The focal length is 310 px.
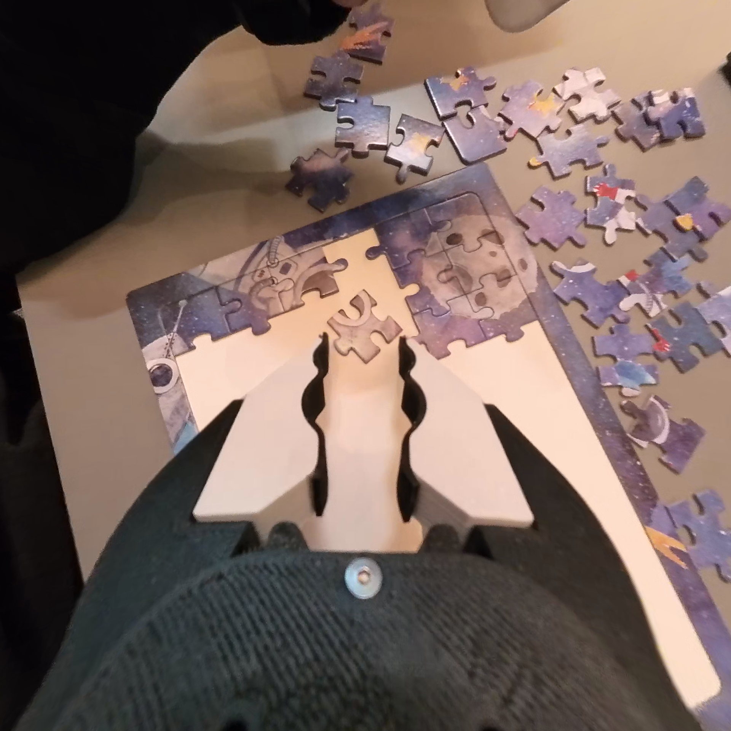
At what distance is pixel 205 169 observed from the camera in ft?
0.58

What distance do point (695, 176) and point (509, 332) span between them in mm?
147

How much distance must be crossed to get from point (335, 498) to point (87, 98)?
203mm

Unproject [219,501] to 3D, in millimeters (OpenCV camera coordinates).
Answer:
(-31, 29, 65)

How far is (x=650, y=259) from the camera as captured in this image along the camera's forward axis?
17.1 cm

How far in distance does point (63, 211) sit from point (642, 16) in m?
0.36

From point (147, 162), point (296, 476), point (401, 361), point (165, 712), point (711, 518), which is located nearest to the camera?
point (165, 712)

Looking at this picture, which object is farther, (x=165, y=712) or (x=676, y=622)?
(x=676, y=622)

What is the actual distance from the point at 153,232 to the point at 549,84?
0.25m

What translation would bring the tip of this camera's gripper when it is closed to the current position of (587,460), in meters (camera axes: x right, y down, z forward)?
(0.113, 0.063, 0.003)

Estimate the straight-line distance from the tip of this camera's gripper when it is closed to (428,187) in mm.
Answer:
98

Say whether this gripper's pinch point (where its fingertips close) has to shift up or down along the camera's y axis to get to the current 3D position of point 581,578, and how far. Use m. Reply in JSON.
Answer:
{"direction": "down", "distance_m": 0.052}

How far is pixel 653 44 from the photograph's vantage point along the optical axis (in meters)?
0.19

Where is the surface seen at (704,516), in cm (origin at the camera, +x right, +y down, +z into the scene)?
(16.8, 7.5, 15.2)

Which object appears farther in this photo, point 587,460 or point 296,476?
point 587,460

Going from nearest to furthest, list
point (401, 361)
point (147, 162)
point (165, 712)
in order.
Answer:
point (165, 712) → point (401, 361) → point (147, 162)

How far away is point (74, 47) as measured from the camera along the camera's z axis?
111mm

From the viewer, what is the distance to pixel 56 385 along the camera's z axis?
160 millimetres

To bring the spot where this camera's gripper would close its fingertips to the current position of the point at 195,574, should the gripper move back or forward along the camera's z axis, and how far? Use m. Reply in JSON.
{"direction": "back", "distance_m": 0.099}

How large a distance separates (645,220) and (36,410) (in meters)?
0.35

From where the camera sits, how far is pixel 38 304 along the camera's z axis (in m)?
0.17

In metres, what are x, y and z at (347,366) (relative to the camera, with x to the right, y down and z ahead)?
(-0.010, 0.001, 0.162)

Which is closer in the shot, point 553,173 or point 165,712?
point 165,712

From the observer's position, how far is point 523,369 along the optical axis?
6.40 inches

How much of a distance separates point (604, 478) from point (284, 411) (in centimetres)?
16.4

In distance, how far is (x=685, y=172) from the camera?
179mm

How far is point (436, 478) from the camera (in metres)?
0.07
